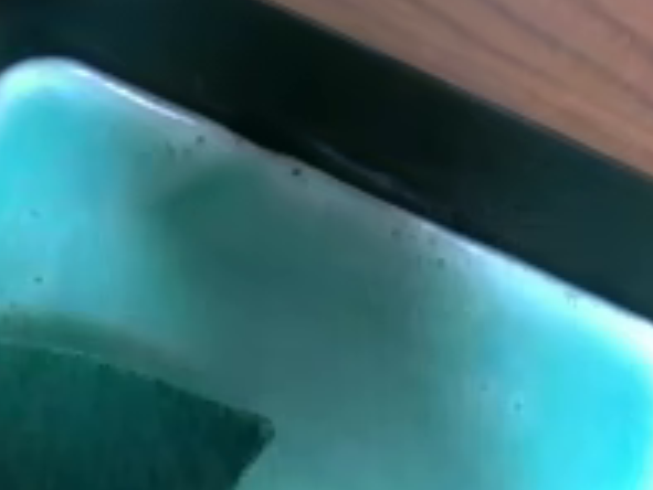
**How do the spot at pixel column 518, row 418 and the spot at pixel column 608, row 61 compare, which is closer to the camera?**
the spot at pixel column 518, row 418

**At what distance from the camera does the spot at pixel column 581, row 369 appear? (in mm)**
approximately 253 millimetres

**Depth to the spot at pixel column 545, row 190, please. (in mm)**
approximately 239 millimetres

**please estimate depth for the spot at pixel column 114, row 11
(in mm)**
approximately 227 millimetres

